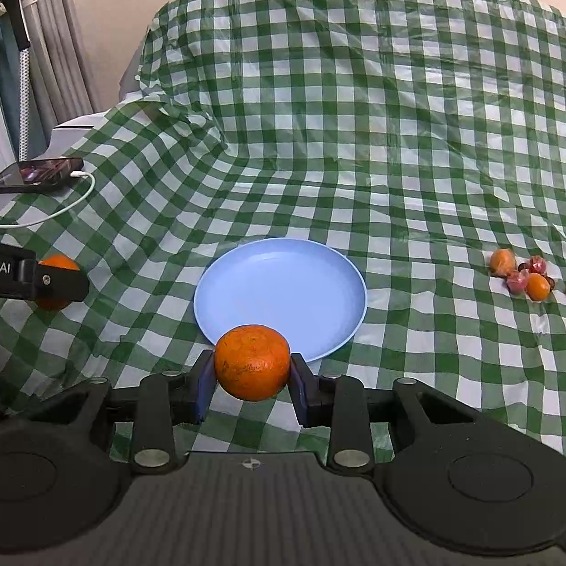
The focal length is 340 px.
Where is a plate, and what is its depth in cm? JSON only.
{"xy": [299, 288], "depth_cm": 41.8}
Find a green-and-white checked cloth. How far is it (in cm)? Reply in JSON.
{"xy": [420, 125], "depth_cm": 54.0}
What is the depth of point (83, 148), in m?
0.461
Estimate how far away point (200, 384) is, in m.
0.107
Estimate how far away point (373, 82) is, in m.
0.536
